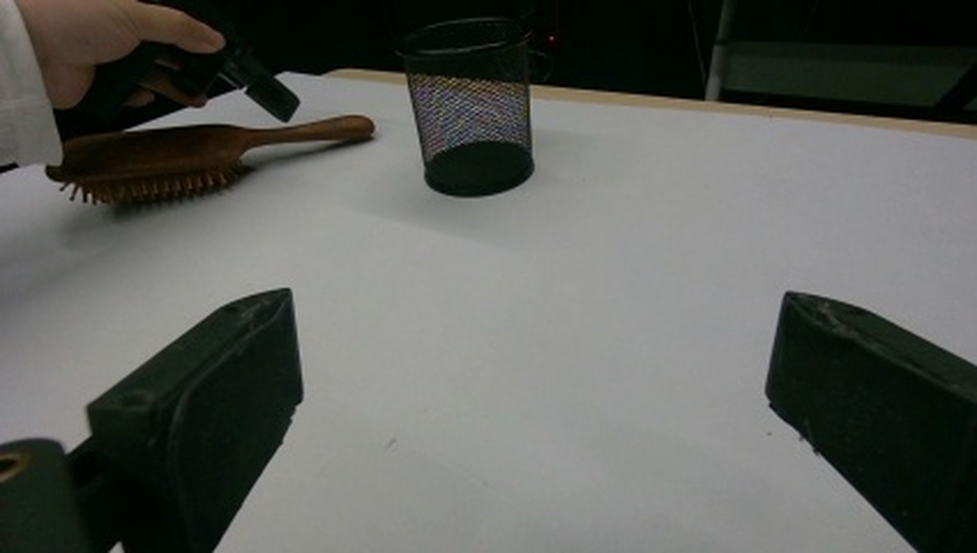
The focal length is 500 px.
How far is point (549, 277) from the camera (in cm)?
26.9
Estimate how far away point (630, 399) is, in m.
0.201
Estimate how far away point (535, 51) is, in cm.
192.0
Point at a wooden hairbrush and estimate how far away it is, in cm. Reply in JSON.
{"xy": [173, 150], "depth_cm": 38.0}
